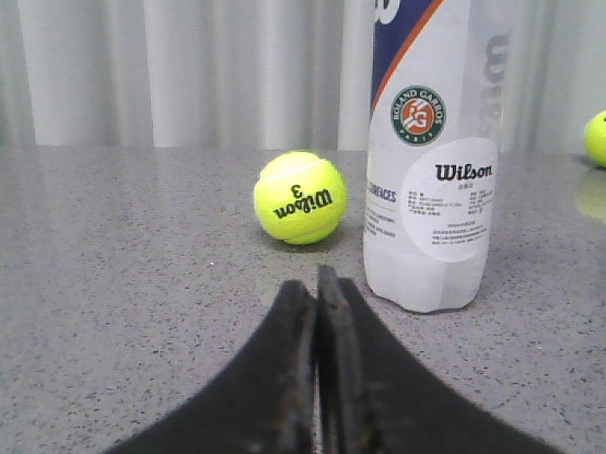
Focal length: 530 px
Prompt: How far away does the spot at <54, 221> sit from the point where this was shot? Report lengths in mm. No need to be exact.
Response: 446 mm

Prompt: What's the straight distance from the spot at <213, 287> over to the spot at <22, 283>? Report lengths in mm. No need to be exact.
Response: 121 mm

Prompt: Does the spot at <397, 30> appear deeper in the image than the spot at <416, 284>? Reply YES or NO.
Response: NO

